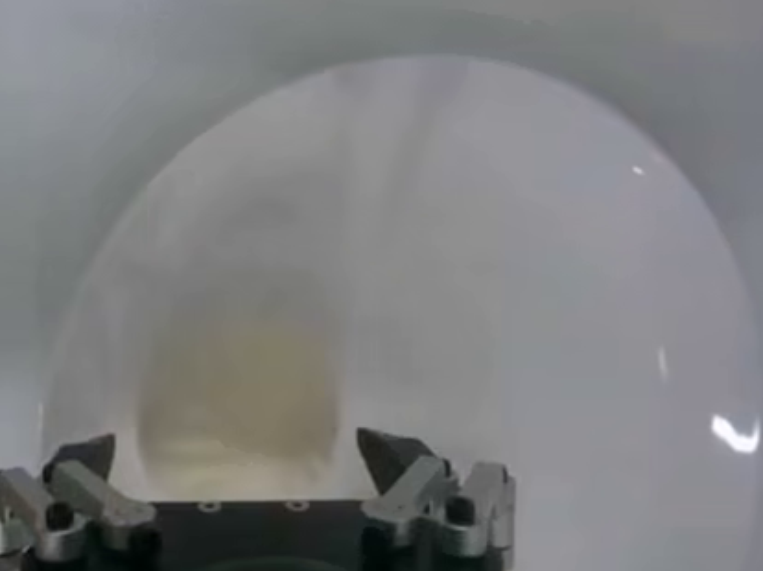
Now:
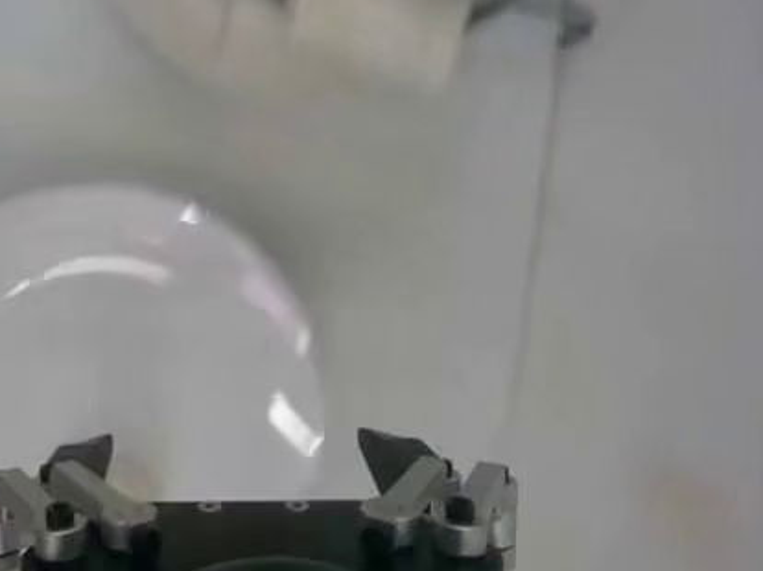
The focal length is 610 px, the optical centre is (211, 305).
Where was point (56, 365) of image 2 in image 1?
[341, 354]
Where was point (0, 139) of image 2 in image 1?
[245, 8]
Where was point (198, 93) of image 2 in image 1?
out of view
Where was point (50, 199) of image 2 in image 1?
[335, 91]
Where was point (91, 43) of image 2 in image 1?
out of view
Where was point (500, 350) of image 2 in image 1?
out of view
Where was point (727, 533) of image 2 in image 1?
out of view
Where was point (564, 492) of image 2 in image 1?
out of view
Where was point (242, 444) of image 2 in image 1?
[617, 465]
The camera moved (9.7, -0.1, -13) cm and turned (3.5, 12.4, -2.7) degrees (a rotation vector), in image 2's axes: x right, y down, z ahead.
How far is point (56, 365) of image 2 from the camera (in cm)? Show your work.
In image 1: (341, 354)
Lens distortion: small
Without the rotation = (341, 354) rotated by (-3.5, -12.4, 2.7) degrees = (204, 393)
Disparity in x = 204 - 56 = 148 px
Pixels from centre = 204 - 211 = -7 px
Depth = (focal length * move right - pixels from centre * move ahead) / disparity = (610 * 9.7 - (-7) * (-13)) / 148 = (5917 - 91) / 148 = 5826 / 148 = 39.4 cm
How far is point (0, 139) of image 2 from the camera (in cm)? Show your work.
In image 1: (245, 8)
Lens distortion: small
Without the rotation = (245, 8) rotated by (-3.5, -12.4, 2.7) degrees = (126, 49)
Disparity in x = 126 - 0 = 126 px
Pixels from centre = 126 - 211 = -85 px
Depth = (focal length * move right - pixels from centre * move ahead) / disparity = (610 * 9.7 - (-85) * (-13)) / 126 = (5917 - 1105) / 126 = 4812 / 126 = 38.2 cm
